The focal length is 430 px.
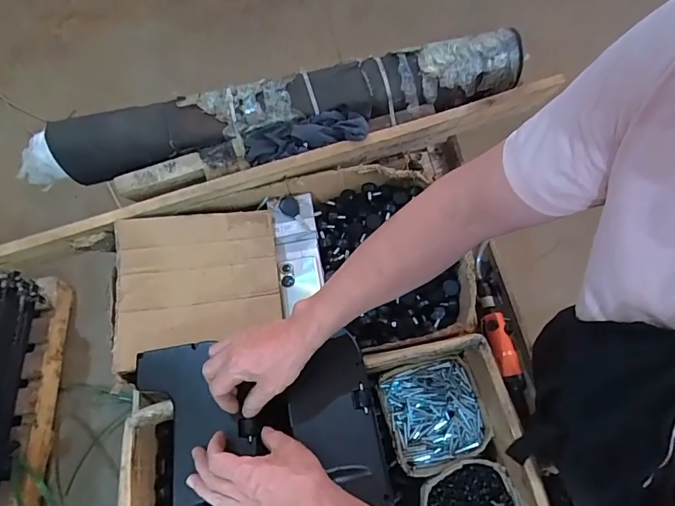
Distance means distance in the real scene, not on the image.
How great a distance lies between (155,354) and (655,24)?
2.128ft

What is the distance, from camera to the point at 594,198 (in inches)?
13.86

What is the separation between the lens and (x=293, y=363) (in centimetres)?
53.0

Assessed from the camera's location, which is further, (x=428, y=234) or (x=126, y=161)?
(x=126, y=161)

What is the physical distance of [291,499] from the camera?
0.460 metres

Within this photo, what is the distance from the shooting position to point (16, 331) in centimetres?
138.3

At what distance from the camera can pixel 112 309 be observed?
0.712m

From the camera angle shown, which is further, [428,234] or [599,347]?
[428,234]

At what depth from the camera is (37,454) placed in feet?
4.389

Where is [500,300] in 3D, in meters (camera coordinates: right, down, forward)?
(0.325, 0.095, 0.864)

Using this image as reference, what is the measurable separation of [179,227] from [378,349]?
399 mm

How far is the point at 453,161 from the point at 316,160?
38.7cm

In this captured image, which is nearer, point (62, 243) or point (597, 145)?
point (597, 145)

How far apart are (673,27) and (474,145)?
2.447 ft

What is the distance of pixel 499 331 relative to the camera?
79.6cm

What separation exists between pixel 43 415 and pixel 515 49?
1.681 metres

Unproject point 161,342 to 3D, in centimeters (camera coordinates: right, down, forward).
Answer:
(-27.8, 14.2, 68.5)

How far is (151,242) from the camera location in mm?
738

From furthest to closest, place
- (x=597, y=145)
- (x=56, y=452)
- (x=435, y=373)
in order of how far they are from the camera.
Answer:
(x=56, y=452)
(x=435, y=373)
(x=597, y=145)

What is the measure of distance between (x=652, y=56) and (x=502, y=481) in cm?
57.8

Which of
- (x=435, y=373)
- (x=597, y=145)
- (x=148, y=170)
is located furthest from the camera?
(x=148, y=170)

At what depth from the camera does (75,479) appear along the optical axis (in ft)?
4.395

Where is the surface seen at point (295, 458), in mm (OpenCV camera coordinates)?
(-48, 233, 492)
